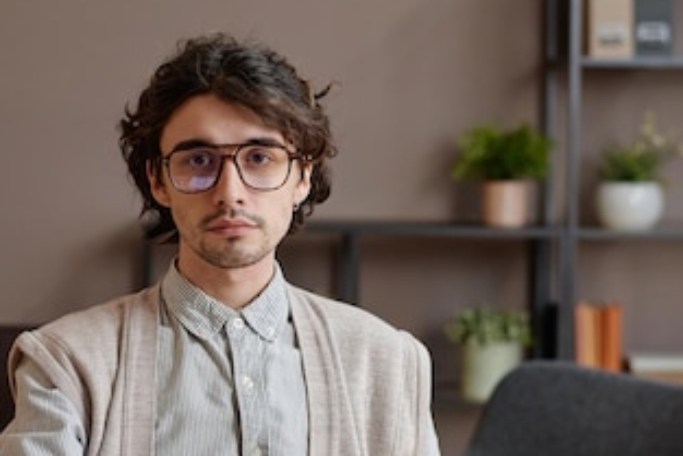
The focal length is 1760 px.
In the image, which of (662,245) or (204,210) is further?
(662,245)

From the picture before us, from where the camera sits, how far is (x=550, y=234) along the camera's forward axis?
4.51 m

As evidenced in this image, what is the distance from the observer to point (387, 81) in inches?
186

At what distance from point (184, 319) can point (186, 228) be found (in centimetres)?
12

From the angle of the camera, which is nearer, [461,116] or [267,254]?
[267,254]

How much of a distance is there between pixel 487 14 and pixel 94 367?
2.94 meters

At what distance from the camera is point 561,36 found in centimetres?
477

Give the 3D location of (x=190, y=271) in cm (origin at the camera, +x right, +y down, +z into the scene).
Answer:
(-17, 5, 204)

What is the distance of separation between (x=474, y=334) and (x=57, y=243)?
1113 millimetres

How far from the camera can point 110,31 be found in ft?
15.1

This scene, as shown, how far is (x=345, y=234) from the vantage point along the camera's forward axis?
4.50 m

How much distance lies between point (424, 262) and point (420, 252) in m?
0.03

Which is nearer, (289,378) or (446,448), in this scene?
(289,378)

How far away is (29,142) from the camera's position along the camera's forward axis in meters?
4.60

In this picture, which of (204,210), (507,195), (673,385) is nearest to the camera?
(204,210)

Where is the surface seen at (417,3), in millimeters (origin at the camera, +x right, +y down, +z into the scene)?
(201, -596, 4720)

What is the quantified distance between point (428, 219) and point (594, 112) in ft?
1.74

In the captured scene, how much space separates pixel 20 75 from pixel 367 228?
3.29 feet

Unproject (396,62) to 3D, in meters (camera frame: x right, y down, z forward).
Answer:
(0.14, -0.44, 4.72)

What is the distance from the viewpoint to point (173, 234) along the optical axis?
7.12ft

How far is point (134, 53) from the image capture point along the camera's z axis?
4620mm

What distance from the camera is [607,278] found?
482cm

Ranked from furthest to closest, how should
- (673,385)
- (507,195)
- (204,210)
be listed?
(507,195) → (673,385) → (204,210)
